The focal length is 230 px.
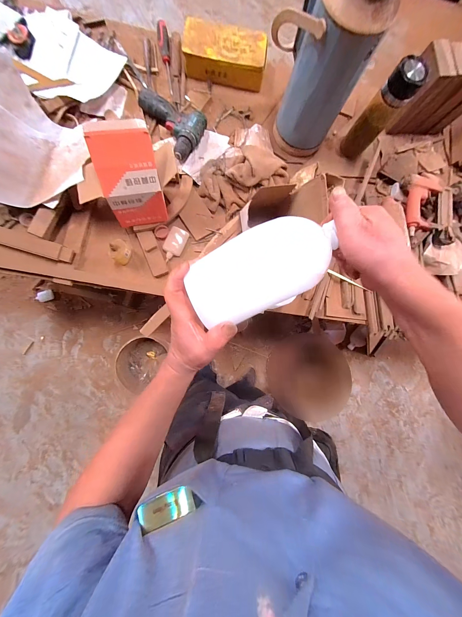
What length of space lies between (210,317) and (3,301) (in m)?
1.46

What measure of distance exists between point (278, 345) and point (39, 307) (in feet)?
4.21

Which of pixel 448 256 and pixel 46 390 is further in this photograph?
pixel 46 390

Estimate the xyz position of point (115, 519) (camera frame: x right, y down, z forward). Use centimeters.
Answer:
(-13.1, 24.0, 26.0)

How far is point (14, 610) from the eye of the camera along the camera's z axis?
0.18 m

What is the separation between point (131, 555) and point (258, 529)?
0.11m

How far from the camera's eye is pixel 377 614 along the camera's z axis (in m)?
0.15

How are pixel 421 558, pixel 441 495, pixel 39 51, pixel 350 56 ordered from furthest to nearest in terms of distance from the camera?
pixel 441 495
pixel 39 51
pixel 350 56
pixel 421 558

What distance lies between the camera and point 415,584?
0.17 metres

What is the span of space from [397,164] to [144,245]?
79.5cm

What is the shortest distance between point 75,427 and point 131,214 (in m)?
1.18

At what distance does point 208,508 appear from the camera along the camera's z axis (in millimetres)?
202

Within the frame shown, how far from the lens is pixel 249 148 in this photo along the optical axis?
0.60m

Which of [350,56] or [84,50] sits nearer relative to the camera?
[350,56]

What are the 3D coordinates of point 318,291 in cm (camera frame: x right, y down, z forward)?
(24.6, -4.7, 64.5)

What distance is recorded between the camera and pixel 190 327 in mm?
283

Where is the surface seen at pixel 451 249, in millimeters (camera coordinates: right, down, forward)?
(651, -175, 676)

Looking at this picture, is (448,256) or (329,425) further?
(329,425)

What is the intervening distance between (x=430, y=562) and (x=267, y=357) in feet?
3.70

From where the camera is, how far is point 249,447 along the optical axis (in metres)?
0.33

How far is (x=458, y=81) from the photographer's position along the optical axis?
593 millimetres

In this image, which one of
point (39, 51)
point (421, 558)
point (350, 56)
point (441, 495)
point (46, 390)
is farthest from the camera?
point (441, 495)

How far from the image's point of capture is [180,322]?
28.4 centimetres
